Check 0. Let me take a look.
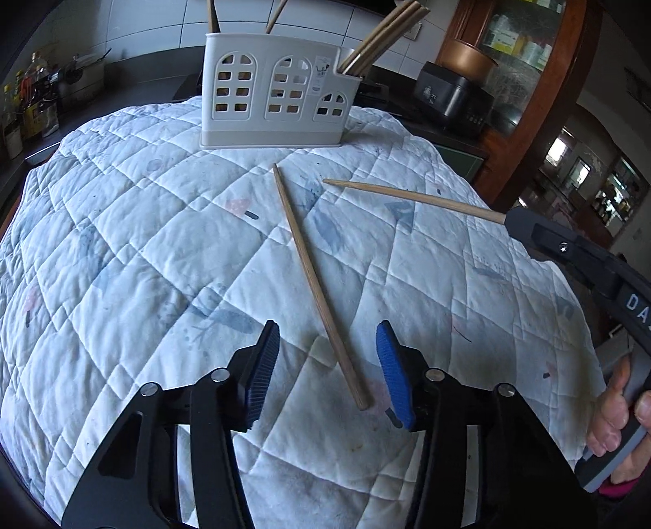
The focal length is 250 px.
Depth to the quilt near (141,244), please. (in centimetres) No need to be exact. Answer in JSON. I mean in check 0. {"result_cm": 15}
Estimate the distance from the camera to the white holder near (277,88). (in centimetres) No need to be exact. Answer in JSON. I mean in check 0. {"result_cm": 22}
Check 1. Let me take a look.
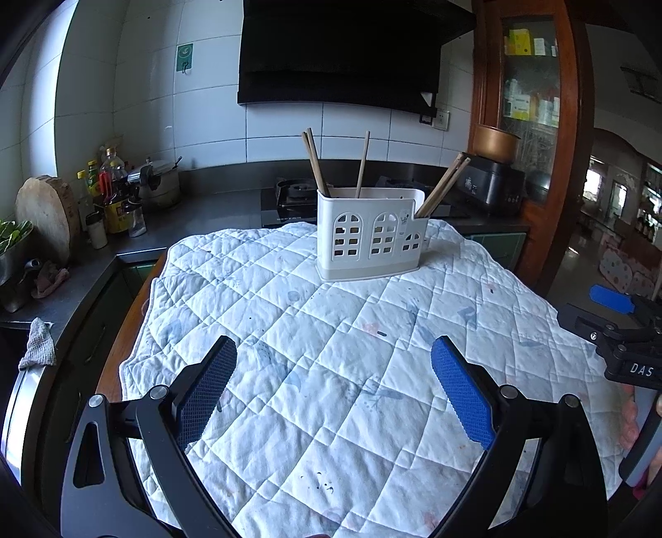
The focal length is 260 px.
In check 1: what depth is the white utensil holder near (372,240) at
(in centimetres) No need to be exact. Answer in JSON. {"result_cm": 40}
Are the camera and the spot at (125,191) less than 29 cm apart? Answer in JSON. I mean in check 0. {"result": true}
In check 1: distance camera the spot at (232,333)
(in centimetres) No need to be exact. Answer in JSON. {"result_cm": 31}
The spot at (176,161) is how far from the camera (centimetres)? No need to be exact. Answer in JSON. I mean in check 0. {"result_cm": 22}
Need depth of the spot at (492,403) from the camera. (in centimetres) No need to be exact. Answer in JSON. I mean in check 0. {"result_cm": 6}
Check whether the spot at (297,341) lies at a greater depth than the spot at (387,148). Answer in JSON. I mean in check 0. {"result": false}
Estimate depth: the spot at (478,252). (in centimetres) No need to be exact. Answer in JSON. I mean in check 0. {"result_cm": 25}
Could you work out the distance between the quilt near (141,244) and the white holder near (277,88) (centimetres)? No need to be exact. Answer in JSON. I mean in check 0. {"result_cm": 21}
